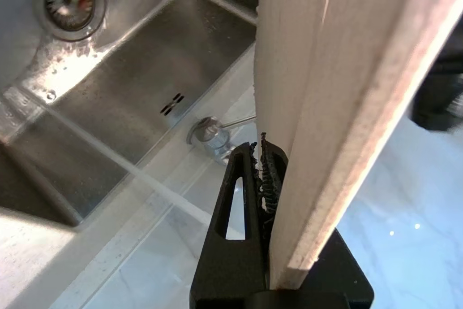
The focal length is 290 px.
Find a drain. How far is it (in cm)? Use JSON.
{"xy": [70, 17], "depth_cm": 46.2}
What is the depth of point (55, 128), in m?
0.49
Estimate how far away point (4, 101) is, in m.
0.45
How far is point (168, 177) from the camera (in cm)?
56.4
